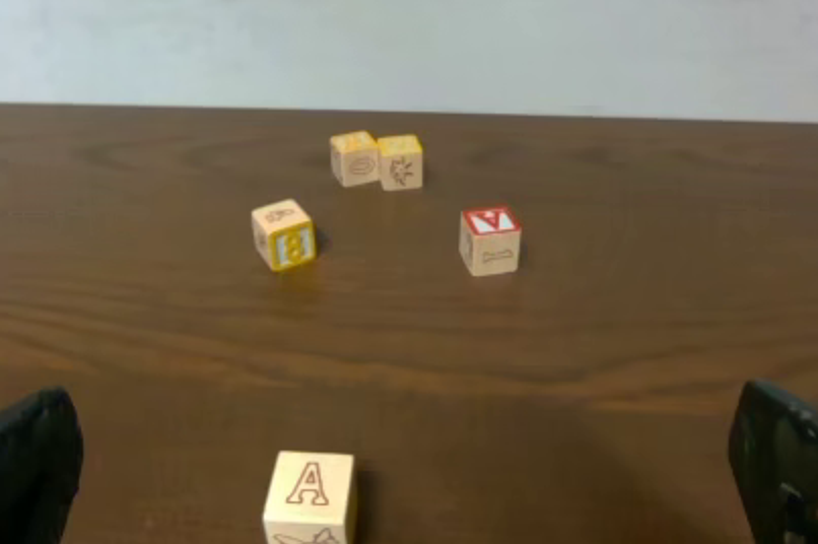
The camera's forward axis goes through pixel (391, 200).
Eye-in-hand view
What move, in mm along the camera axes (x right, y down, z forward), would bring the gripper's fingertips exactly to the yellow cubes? (-17, -62, 391)
